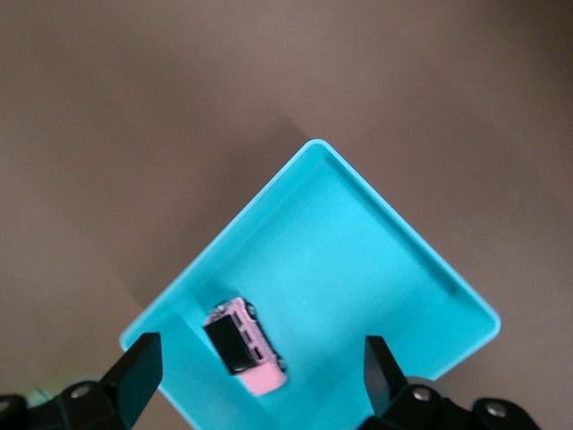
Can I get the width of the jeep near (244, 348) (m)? approx. 0.058 m
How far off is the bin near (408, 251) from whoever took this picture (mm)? approx. 397 mm
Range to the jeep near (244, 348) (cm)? approx. 40.5 cm
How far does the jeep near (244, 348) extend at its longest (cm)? approx. 12.6 cm
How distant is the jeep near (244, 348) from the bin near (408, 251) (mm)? approx. 222 mm
